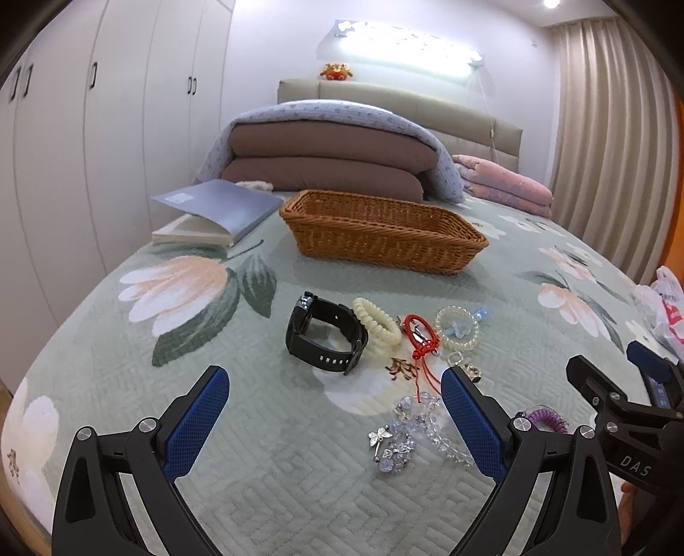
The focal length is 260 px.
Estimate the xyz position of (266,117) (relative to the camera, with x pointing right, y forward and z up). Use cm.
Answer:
(-19.8, 60.5, 49.1)

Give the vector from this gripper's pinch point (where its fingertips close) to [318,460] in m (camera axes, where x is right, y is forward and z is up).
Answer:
(-0.011, 0.006, -0.067)

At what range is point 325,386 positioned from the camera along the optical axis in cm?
18.6

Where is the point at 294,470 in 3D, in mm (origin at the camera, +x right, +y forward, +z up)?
(-25, 129, -105)

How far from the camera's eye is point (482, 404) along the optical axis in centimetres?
7.7

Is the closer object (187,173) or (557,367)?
(557,367)

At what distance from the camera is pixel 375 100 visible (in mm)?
1409

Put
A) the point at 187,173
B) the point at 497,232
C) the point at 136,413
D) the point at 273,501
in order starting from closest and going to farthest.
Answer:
the point at 273,501 < the point at 136,413 < the point at 497,232 < the point at 187,173

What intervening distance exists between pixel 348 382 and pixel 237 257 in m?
0.240

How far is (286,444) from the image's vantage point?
14.4 cm

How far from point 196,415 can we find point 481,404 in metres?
0.100

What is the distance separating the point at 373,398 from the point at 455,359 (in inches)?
3.64

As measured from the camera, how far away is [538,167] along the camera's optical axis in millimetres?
1650

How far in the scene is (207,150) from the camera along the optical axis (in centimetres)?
154.0

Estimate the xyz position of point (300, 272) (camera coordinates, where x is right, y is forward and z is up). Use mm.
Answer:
(-44, 320, 25)

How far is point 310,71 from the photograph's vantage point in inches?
56.09

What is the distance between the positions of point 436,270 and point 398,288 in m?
0.079

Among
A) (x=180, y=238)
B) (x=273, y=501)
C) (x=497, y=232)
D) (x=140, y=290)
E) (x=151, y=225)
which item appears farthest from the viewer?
(x=151, y=225)

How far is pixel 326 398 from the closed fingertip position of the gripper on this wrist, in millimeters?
62

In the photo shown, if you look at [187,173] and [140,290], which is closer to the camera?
[140,290]

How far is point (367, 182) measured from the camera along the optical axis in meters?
0.708

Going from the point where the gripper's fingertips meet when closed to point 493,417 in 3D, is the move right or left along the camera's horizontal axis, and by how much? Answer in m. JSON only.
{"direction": "right", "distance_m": 0.052}

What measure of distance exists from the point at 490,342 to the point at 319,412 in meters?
0.189

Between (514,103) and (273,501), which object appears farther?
(514,103)

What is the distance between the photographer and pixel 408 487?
0.123m

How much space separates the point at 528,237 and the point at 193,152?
1857mm

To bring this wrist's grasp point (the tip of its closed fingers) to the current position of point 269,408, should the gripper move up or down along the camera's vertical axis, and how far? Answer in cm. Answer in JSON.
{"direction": "down", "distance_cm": 4.4}
